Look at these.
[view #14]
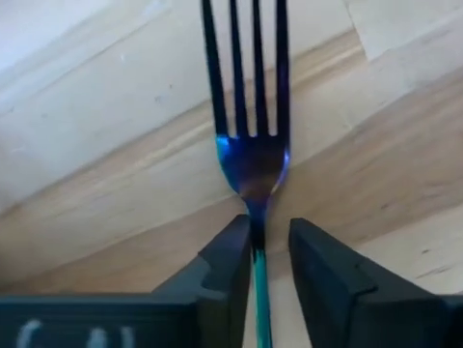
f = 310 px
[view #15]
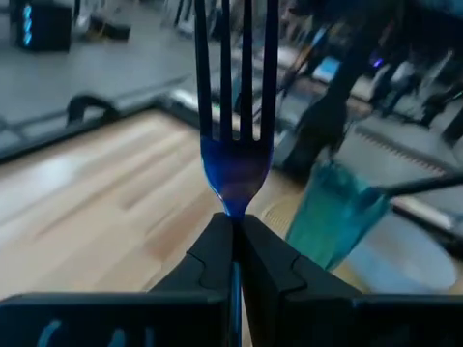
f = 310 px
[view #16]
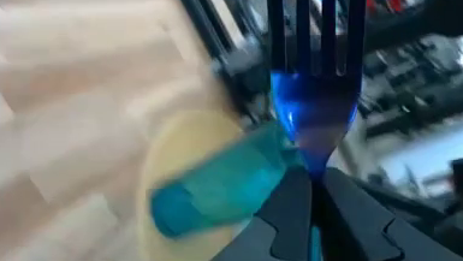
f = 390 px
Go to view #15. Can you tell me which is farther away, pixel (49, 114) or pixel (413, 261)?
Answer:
pixel (49, 114)
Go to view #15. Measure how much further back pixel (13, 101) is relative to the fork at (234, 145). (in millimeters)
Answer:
2002
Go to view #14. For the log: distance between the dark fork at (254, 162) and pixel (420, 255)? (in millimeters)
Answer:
72
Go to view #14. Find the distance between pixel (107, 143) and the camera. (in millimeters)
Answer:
114
